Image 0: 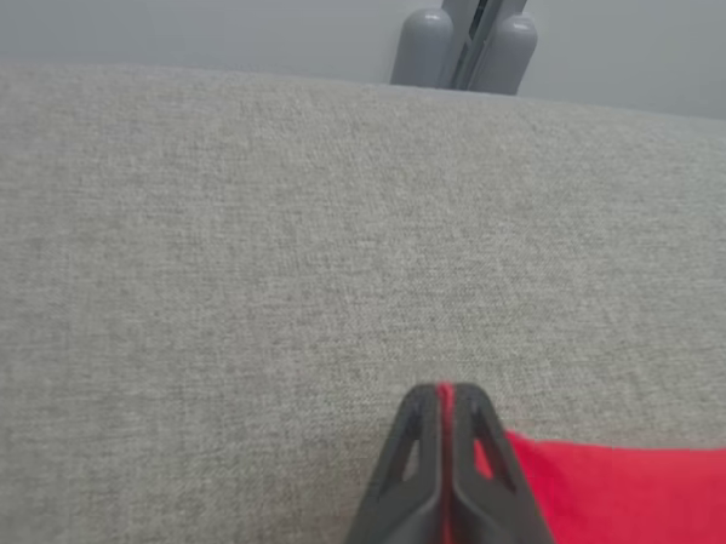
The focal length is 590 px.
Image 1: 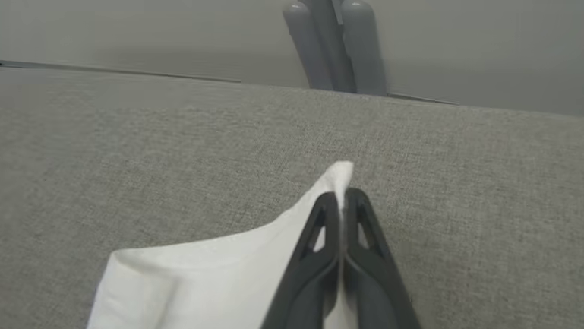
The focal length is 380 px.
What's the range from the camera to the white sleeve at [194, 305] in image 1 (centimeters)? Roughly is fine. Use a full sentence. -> The depth of the white sleeve at [194, 305] in image 1 is 15 centimetres.
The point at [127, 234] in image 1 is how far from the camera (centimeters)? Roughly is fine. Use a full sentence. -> Seen from the camera, the point at [127, 234] in image 1 lies at a depth of 19 centimetres.
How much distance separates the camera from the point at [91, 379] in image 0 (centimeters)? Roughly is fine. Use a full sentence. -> The range from the camera to the point at [91, 379] in image 0 is 12 centimetres.
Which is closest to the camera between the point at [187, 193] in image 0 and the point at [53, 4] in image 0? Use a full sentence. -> Of the point at [53, 4] in image 0 and the point at [187, 193] in image 0, the one nearer the lens is the point at [187, 193] in image 0.
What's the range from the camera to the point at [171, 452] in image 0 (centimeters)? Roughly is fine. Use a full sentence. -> The z-distance from the camera to the point at [171, 452] in image 0 is 12 centimetres.
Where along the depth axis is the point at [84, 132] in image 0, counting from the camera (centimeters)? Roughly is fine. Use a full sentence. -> Along the camera's viewing axis, the point at [84, 132] in image 0 is 17 centimetres out.
